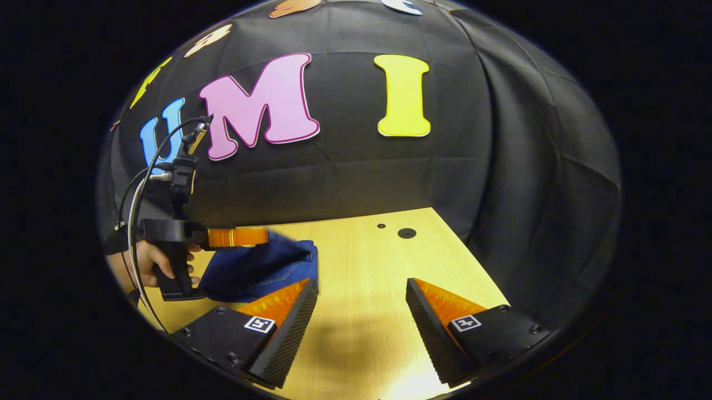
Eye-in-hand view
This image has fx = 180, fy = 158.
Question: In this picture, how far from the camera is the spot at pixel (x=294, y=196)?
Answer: Close to 53.1 centimeters.

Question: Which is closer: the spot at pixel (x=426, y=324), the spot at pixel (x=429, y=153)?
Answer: The nearer one is the spot at pixel (x=426, y=324).

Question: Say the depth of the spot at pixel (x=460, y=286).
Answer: I'd say 29.4 centimeters.

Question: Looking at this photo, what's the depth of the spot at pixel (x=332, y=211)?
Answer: Roughly 58.5 centimeters.

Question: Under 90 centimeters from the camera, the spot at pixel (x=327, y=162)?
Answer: yes

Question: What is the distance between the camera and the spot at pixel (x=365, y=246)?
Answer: The depth is 47.3 centimeters.

